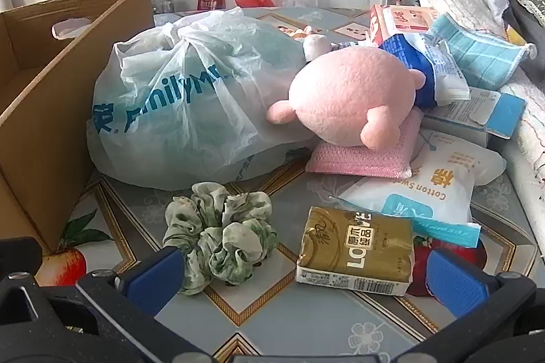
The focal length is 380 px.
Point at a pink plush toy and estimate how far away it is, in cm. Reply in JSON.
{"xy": [350, 95], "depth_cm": 25.0}
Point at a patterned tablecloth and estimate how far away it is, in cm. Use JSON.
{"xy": [299, 319], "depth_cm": 21.7}
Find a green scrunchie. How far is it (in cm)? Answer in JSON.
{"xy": [223, 235], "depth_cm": 22.7}
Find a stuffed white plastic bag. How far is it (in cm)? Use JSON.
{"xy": [192, 104], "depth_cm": 27.1}
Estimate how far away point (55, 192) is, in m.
0.25
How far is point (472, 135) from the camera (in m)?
0.33
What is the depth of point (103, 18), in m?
0.33
